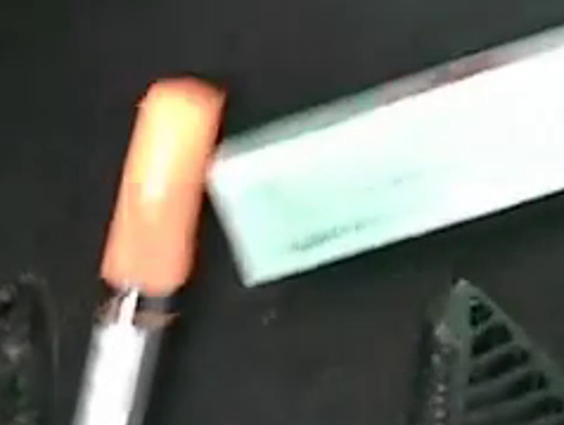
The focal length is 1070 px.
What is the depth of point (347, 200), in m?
0.131
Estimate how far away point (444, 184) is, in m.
0.130
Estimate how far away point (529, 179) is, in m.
0.129
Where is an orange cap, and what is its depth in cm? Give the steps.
Location: (150, 248)
Edges: (141, 287), (189, 79)
Size in pixels = sqrt((189 - 141)^2 + (287 - 79)^2) = 213 px
Real size: about 2.7 cm
Distance from the camera = focal length * real size / size in pixels = 1070 * 2.7 / 213 = 13.6 cm
